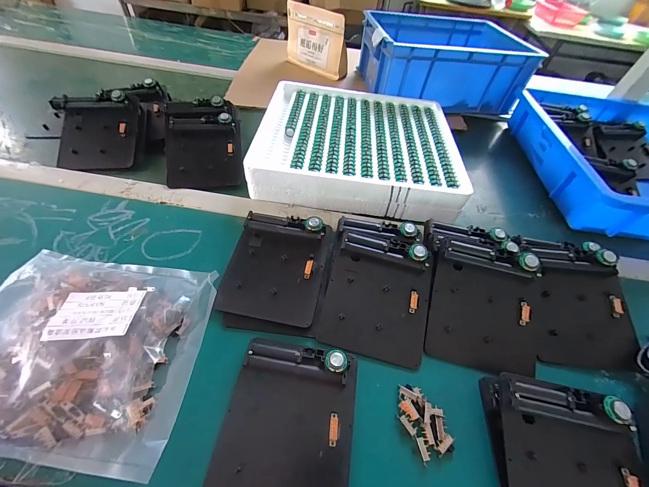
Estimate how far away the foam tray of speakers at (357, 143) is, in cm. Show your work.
Edges: (245, 155), (472, 187)
Real size ≈ 40.2 cm
Size in pixels = √((472 − 245)² + (187 − 155)²) = 229 px
Focal length ≈ 280 px
Depth = focal length × real size / size in pixels = 280 × 40.2 / 229 = 49.2 cm
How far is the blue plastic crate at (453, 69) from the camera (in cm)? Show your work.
Edges: (361, 39), (547, 56)
Real size ≈ 43.9 cm
Size in pixels = √((547 − 361)² + (56 − 39)²) = 187 px
Depth = focal length × real size / size in pixels = 280 × 43.9 / 187 = 65.7 cm
